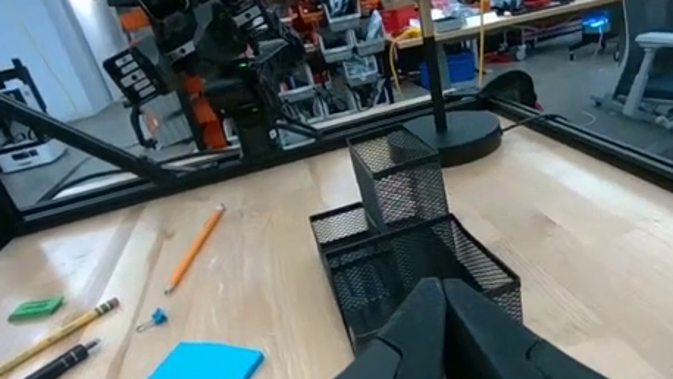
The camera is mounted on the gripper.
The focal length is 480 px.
### How much reach is still needed along the approach axis to get level with the organizer located at (401, 196)? No need to be exact.
241mm

### How far must I translate sideways so my jaws align with the organizer located at (401, 196)? No need to be exact.
Left 4mm

